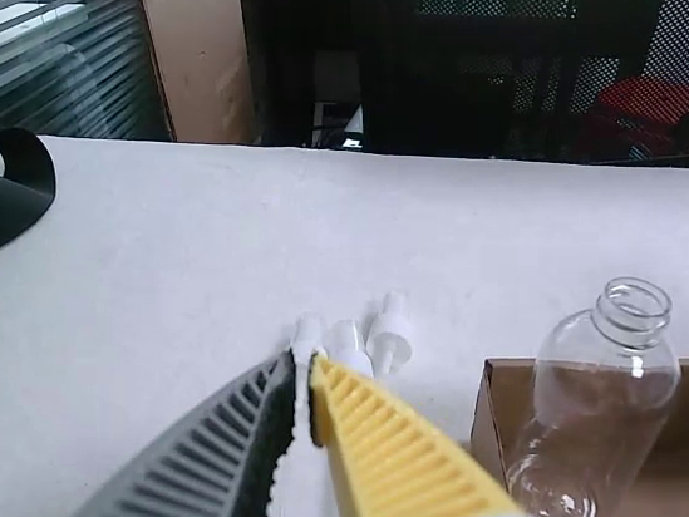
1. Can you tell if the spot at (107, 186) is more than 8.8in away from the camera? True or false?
True.
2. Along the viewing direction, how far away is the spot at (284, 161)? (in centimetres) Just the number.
49.6
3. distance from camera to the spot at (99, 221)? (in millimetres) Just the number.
431
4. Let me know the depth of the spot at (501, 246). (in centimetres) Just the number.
39.1
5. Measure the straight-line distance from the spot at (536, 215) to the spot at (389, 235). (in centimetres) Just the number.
10.9
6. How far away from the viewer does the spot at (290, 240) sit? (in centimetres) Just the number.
40.3
